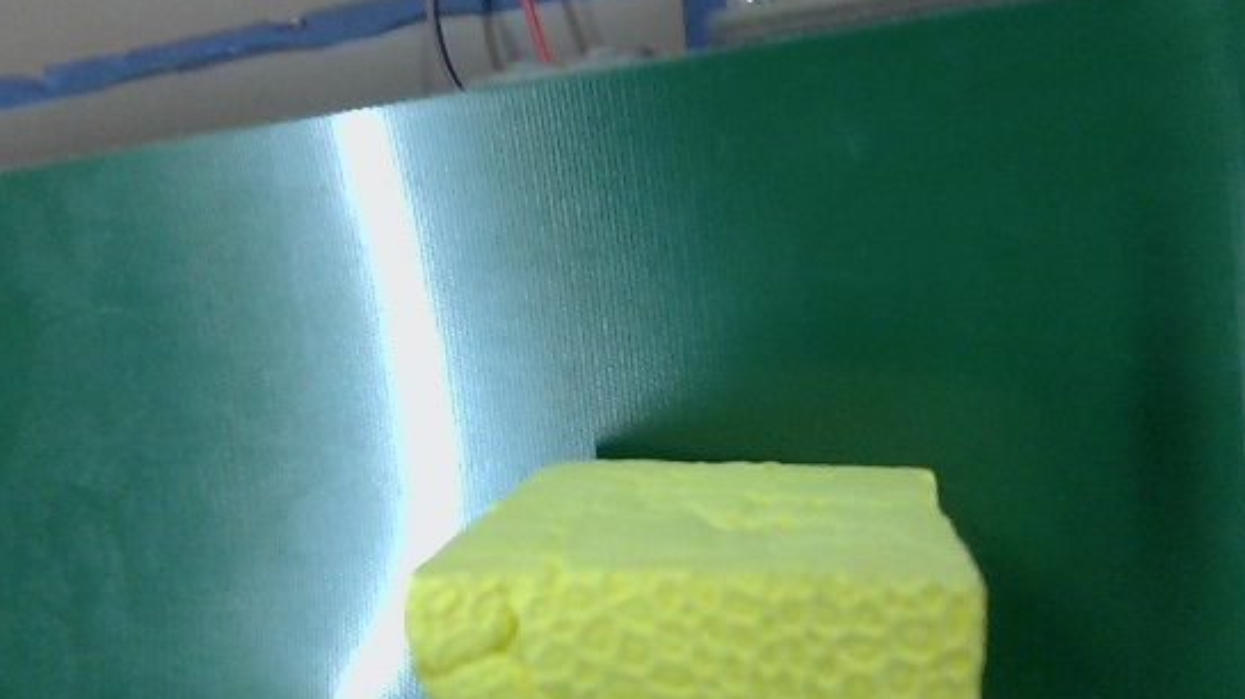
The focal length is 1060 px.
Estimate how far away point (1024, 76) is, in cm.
15.3
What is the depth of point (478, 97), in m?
0.180
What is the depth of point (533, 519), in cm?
13.7
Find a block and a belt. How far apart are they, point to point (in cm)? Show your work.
Block: pixel (707, 665), depth: about 11.5 cm
Belt: pixel (161, 453), depth: about 20.5 cm
Difference across the image: about 10.0 cm
Depth difference = 20.5 - 11.5 = 9.0 cm
Straight-line distance = sqrt(difference across the image^2 + depth difference^2) = sqrt(10.0^2 + 9.0^2) = 13.5 cm
